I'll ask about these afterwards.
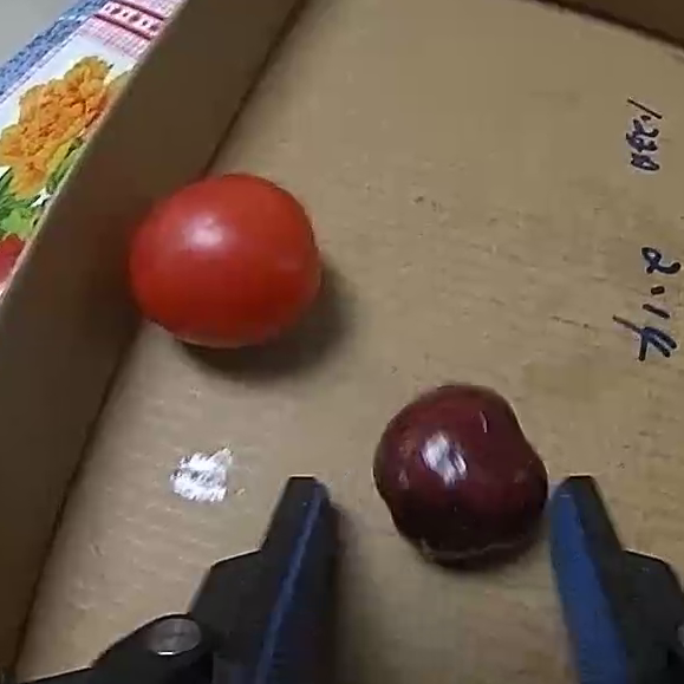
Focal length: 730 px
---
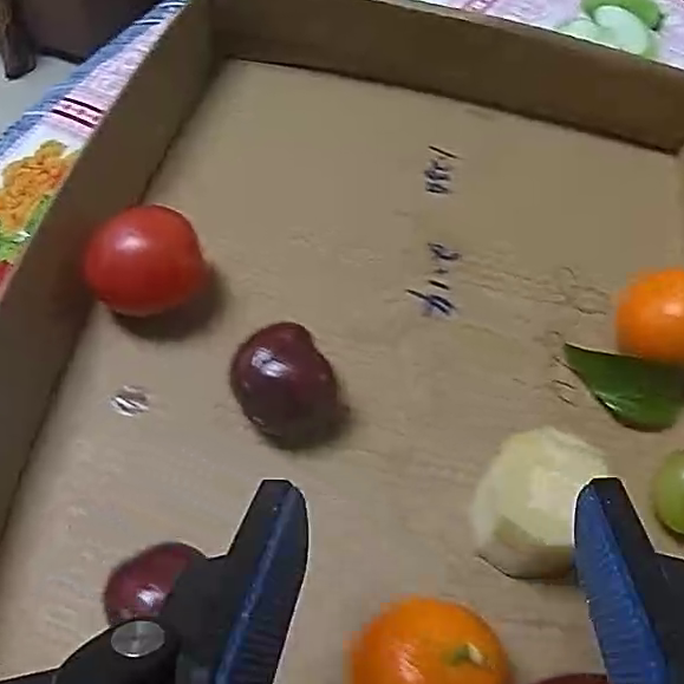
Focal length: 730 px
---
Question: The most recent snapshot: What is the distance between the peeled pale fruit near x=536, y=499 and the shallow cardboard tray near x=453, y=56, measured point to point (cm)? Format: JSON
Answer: {"answer_cm": 17.7}

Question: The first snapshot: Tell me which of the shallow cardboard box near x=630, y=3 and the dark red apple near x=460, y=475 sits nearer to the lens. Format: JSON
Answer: {"answer": "dark red apple"}

